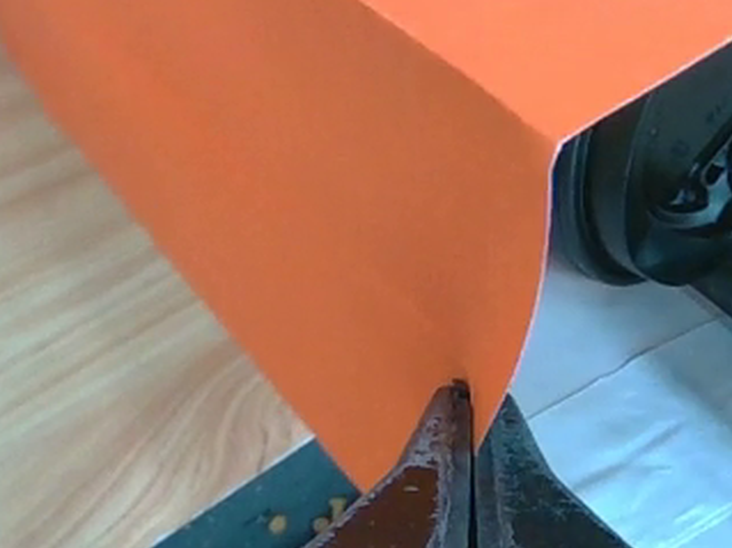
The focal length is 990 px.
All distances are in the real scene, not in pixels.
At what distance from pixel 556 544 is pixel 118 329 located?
0.902ft

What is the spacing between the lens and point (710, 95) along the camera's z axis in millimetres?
201

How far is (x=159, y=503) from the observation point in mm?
344

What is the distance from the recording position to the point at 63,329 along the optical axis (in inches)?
13.26

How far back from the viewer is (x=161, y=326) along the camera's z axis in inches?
13.70

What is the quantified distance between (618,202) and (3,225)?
21.3cm

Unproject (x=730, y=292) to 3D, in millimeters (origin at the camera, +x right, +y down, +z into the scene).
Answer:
(84, 4, 220)

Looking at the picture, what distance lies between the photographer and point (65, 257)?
338 mm

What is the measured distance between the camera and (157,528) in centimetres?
34.3

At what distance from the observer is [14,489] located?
0.328 meters

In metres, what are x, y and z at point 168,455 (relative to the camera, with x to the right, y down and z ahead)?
(-0.066, 0.062, 0.346)

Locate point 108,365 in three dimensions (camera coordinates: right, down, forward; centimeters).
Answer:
(-8.4, 3.1, 34.1)

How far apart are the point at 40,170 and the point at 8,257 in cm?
3.0

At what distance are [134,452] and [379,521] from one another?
0.867 ft

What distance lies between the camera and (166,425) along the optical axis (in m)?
0.347

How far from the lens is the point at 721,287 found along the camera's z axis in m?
0.223
